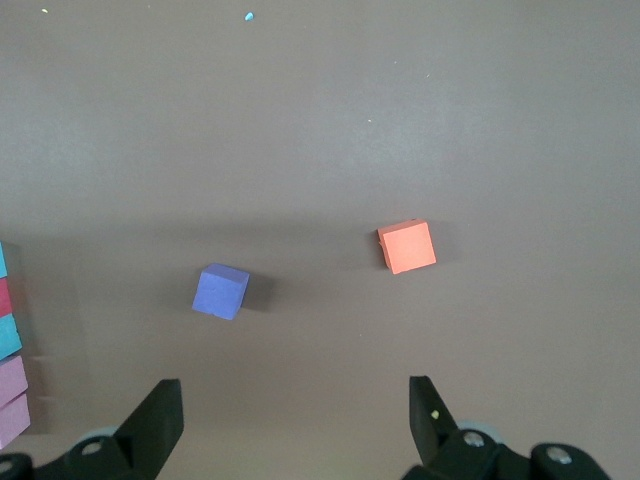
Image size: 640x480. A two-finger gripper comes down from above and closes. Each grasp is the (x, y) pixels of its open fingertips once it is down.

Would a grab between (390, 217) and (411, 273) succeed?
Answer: Yes

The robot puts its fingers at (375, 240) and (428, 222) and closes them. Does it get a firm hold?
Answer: Yes

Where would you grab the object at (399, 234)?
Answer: [[377, 252], [433, 236]]

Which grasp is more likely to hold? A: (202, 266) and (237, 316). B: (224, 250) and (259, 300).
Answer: A

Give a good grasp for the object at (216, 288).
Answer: [[203, 266], [241, 313]]

